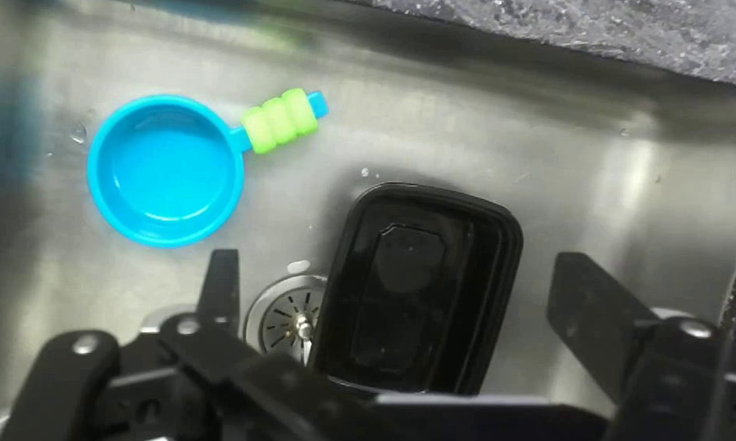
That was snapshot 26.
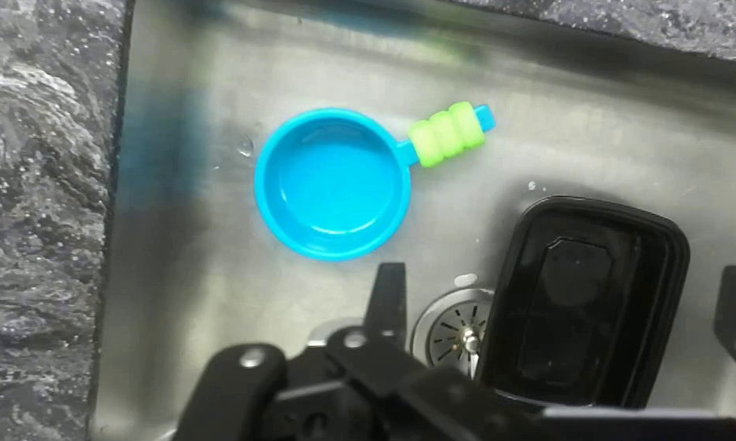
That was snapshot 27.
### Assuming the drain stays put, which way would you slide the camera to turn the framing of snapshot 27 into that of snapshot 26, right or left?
right

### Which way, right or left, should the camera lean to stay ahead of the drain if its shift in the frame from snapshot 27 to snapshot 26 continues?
left

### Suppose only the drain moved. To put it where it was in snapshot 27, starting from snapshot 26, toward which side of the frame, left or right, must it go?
right

